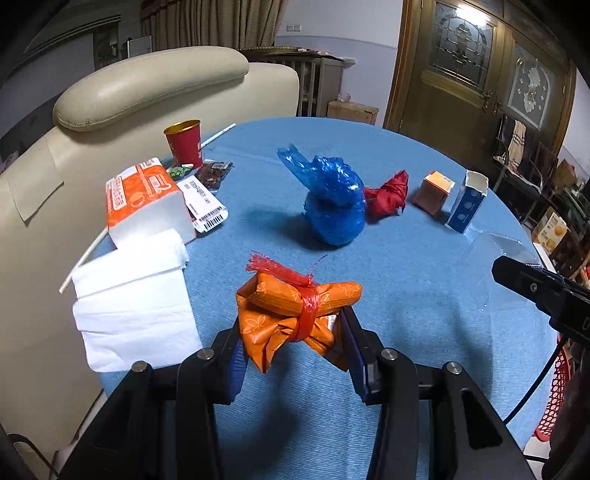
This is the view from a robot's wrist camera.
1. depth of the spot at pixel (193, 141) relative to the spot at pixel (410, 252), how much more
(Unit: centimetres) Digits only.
7.2
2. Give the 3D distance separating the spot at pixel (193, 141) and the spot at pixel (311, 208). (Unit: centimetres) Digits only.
26.5
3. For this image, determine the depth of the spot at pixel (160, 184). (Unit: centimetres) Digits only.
20.2
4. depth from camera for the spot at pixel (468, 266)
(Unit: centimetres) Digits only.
24.9
